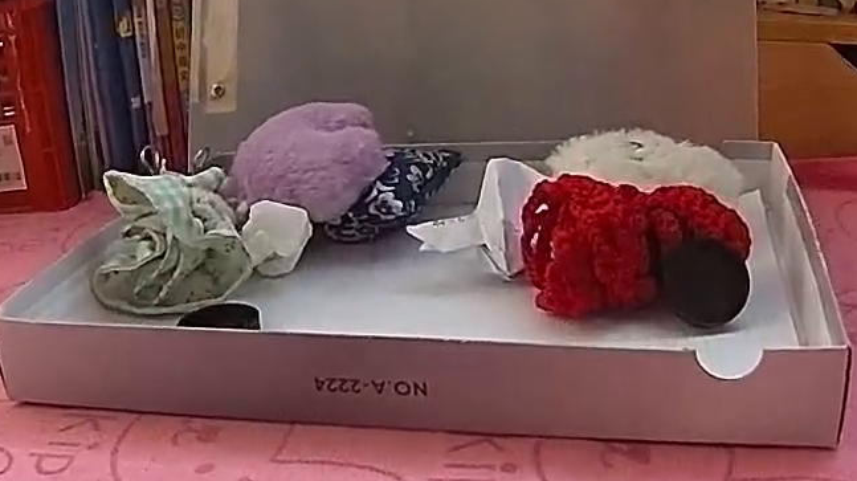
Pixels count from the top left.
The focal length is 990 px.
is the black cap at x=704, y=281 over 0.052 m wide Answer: No
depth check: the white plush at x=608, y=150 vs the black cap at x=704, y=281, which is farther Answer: The white plush
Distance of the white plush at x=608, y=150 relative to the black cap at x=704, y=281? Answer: Roughly 0.104 m
